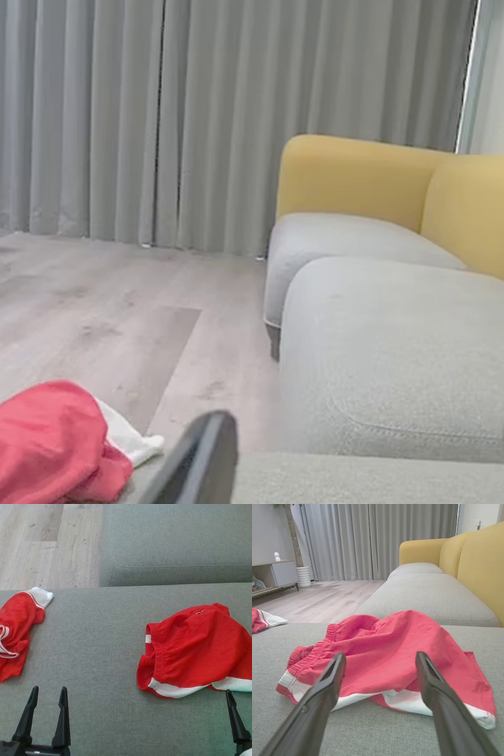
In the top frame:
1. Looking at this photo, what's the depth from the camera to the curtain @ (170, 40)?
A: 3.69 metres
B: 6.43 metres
A: 3.69 metres
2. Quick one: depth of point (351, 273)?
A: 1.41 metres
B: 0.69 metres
A: 1.41 metres
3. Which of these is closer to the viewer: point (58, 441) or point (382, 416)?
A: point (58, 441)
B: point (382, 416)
A: point (58, 441)
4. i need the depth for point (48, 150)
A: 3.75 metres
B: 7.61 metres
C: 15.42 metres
A: 3.75 metres
